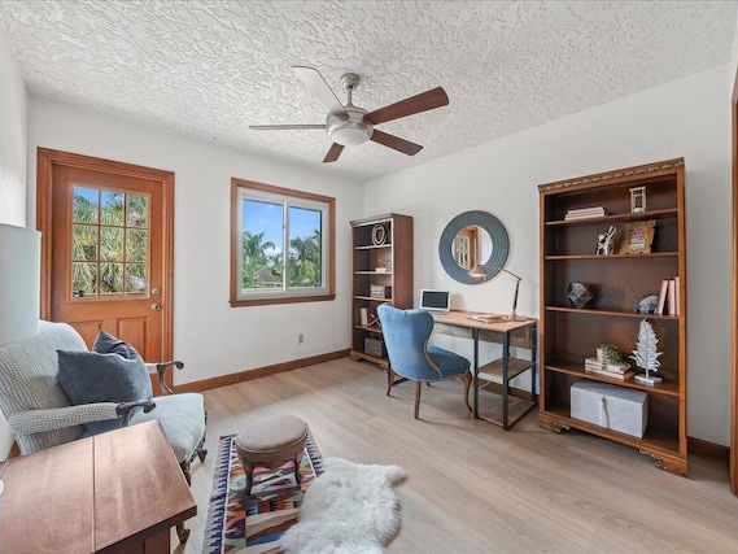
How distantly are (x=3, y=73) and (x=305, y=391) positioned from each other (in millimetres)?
2994

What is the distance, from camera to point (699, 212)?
6.99 feet

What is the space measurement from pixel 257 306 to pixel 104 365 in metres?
2.14

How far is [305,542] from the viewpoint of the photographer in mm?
1398

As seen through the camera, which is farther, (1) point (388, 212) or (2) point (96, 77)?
(1) point (388, 212)

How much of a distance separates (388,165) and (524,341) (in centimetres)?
247

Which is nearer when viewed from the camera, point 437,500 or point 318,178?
point 437,500

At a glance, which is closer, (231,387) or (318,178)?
(231,387)

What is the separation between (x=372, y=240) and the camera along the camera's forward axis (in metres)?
4.20

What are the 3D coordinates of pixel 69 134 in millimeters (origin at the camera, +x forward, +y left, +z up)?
(2509, 2367, 1128)

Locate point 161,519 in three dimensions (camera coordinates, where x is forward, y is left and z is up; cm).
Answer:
(78, 51, -59)

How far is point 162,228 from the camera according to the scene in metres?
2.99

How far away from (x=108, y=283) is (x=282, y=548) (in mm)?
2567

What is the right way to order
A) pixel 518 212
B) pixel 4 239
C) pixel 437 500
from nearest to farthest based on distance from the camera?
1. pixel 4 239
2. pixel 437 500
3. pixel 518 212

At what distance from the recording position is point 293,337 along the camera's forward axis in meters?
3.93

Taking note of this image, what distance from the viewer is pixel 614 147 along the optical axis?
98.5 inches

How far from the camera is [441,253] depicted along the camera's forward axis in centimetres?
365

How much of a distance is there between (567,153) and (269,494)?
129 inches

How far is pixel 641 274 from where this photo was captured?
91.9 inches

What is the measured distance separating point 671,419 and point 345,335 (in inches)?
128

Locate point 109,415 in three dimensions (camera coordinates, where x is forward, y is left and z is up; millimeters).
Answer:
(1382, 1126, -601)

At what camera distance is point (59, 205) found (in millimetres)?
2521

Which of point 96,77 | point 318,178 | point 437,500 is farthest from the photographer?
point 318,178
